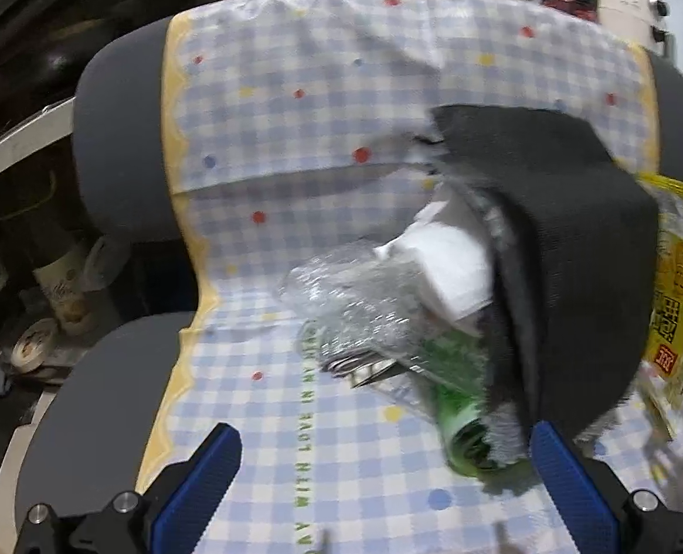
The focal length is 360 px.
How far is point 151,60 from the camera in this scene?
311 millimetres

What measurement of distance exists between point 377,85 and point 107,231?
1.143ft

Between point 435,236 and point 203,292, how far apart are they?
0.34 m

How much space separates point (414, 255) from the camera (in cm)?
16.6

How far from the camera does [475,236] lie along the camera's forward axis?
0.16 m

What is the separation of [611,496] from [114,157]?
47.4 centimetres

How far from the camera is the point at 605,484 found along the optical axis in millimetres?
58

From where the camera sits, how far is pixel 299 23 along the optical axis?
0.31 m

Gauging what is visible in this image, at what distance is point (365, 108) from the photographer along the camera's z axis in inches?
12.74

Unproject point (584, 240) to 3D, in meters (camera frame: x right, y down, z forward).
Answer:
(0.106, -0.020, 0.134)

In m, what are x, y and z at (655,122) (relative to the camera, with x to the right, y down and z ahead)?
(0.379, -0.219, 0.296)

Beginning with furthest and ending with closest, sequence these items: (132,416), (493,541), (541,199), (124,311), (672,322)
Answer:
(124,311)
(132,416)
(672,322)
(493,541)
(541,199)

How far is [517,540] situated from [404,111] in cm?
36.3

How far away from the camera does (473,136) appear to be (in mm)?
169

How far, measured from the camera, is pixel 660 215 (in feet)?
0.60

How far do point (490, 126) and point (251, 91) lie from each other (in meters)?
0.25

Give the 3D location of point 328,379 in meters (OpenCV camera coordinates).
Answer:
(-0.012, 0.086, 0.296)

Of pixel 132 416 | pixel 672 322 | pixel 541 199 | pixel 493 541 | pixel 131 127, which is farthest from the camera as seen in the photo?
pixel 131 127

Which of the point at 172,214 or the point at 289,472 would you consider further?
the point at 172,214

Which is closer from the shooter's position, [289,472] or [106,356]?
[289,472]

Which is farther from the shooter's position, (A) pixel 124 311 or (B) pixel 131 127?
(A) pixel 124 311

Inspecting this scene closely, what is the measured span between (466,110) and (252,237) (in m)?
0.28

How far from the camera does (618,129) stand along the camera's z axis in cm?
30.5
